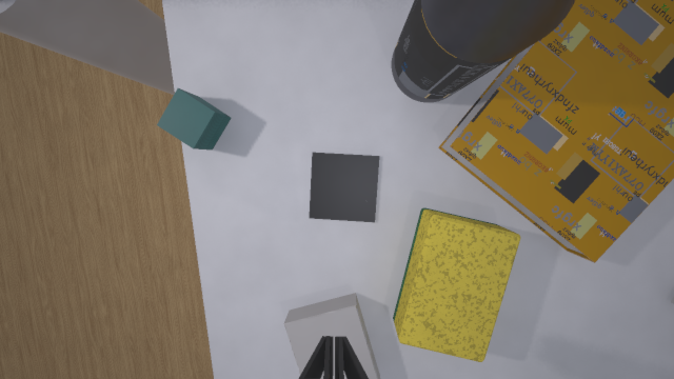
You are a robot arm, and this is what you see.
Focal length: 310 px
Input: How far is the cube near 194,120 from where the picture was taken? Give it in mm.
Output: 210
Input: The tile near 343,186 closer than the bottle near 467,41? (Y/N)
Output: N
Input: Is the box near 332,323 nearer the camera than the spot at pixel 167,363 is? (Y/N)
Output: Y
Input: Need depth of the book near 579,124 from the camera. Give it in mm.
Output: 202
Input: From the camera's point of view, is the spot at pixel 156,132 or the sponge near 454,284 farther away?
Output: spot at pixel 156,132
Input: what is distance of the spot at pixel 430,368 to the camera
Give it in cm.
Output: 25.3
